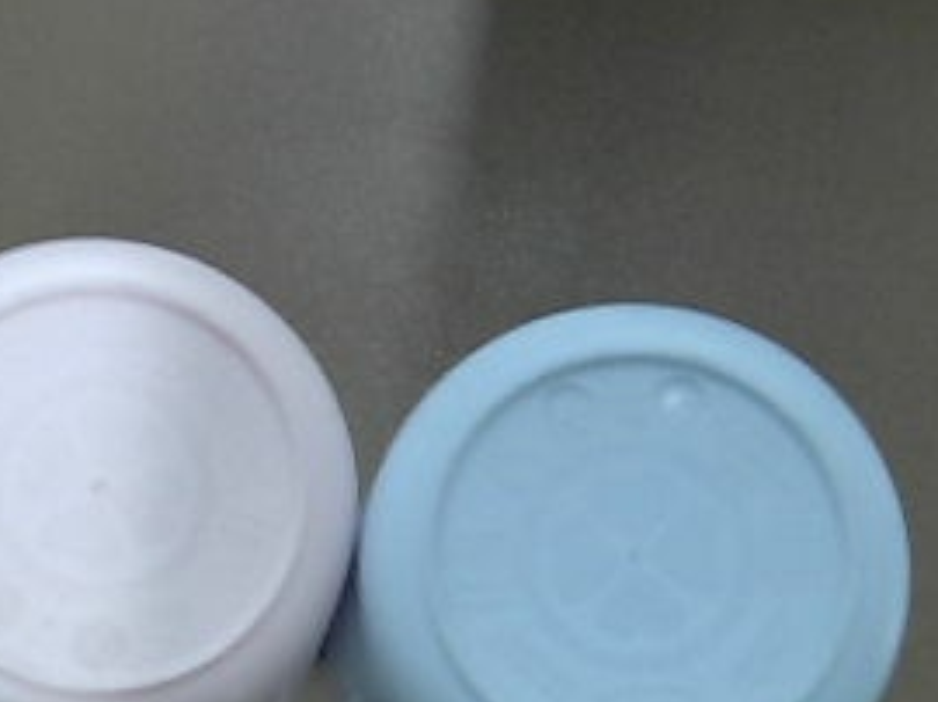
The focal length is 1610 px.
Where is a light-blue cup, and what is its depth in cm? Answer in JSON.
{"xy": [623, 623], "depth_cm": 16.8}
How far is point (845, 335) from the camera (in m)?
0.348
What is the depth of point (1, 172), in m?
0.358
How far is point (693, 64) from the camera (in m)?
0.365
